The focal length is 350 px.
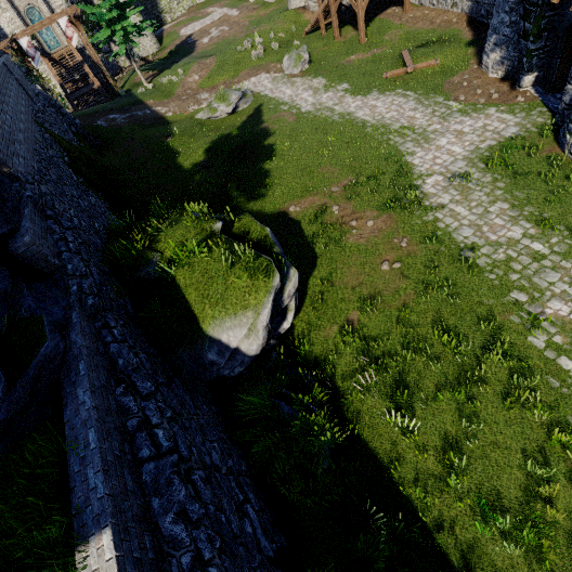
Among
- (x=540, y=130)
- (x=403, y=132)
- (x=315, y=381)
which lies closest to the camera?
(x=315, y=381)

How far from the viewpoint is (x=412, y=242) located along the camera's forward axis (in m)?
12.5

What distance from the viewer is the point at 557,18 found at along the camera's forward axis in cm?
1457

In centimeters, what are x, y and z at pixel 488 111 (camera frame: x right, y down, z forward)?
(891, -775, 1624)

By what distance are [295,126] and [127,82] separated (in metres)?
25.1

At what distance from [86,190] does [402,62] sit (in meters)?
19.6

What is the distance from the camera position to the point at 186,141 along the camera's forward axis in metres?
21.6

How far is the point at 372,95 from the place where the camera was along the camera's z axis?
66.7ft

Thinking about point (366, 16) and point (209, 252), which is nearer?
point (209, 252)

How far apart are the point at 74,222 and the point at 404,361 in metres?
10.2

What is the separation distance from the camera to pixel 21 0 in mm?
33747

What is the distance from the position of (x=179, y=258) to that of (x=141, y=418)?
4299mm

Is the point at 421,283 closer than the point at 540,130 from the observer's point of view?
Yes

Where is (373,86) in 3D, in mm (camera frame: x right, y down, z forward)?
(5033, -11713, 21052)

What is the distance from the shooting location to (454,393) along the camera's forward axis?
29.1 feet

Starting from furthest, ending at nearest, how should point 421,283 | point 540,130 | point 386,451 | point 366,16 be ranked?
point 366,16, point 540,130, point 421,283, point 386,451

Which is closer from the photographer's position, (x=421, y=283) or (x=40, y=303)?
(x=40, y=303)

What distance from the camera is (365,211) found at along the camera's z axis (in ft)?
46.4

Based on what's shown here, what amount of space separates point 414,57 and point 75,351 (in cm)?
2405

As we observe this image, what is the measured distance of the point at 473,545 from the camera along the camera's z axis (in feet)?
22.8

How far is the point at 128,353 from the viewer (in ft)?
24.2

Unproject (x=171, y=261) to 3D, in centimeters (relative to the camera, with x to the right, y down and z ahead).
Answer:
(-321, -66, 947)

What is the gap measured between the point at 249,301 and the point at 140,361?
9.34 ft
